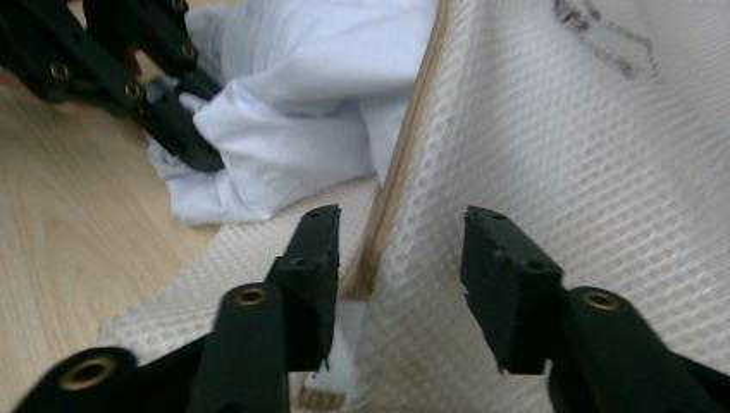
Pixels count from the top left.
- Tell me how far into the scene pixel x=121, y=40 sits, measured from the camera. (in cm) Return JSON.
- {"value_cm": 16.7}
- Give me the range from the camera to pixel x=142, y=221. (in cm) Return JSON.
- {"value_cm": 18.2}
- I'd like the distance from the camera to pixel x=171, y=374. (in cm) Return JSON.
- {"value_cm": 5.9}
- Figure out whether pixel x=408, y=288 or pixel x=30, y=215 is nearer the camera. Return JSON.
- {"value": "pixel x=408, y=288"}
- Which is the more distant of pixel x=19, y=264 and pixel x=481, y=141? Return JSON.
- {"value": "pixel x=19, y=264"}
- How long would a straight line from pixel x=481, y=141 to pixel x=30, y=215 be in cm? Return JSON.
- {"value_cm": 21.8}
